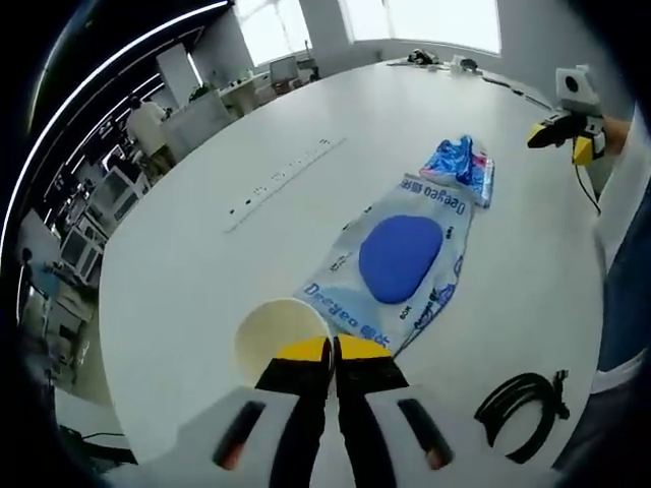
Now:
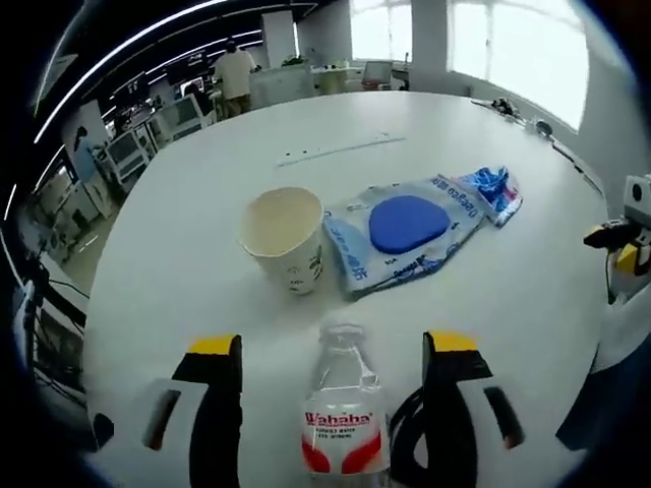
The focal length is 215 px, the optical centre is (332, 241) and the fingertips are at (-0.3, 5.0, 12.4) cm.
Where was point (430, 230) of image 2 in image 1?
[428, 252]
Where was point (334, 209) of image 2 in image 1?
[318, 278]
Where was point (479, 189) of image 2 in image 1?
[456, 177]
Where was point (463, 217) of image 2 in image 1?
[452, 217]
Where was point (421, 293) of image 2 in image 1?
[449, 331]
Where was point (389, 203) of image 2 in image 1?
[372, 239]
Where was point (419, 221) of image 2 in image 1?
[412, 245]
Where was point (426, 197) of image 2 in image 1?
[407, 212]
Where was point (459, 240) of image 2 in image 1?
[461, 250]
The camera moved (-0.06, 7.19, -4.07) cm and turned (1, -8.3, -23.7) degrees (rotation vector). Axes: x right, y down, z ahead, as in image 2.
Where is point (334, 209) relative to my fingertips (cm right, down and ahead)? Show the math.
In image 1: (318, 278)
Lens distortion: small
Without the rotation = (318, 278) rotated by (-1, 8.3, 23.7) degrees = (334, 279)
Disparity in y = 279 − 209 = 70 px
Pixels from centre = 279 − 241 = 38 px
Depth = (focal length × move down − pixels from centre × move ahead) / disparity = (215 × 7.19 − 38 × (-4.07)) / 70 = (1545.85 − (-154.66)) / 70 = 1700.51 / 70 = 24.3 cm
Right of the camera = (x − centre x) × depth / focal length = (334 − 332) × 24.3 / 215 = 0.2 cm
Down from the camera = (y − centre y) × depth / focal length = (209 − 241) × 24.3 / 215 = -3.6 cm
From the fingertips = (right, down, depth) − fingertips = (0.2, -3.6, 24.3) − (-0.3, 5.0, 12.4) = (0.5, -8.6, 11.9) cm
Between the fingers? no
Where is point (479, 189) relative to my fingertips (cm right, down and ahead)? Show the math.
In image 1: (456, 177)
Lens distortion: too large to triangulate
Depth ≈ 24.2 cm
Right of the camera ≈ 20.5 cm
Down from the camera ≈ -7.2 cm
From the fingertips = (right, down, depth) − fingertips = (20.5, -7.2, 24.2) − (-0.3, 5.0, 12.4) = (20.8, -12.2, 11.8) cm
Between the fingers? no
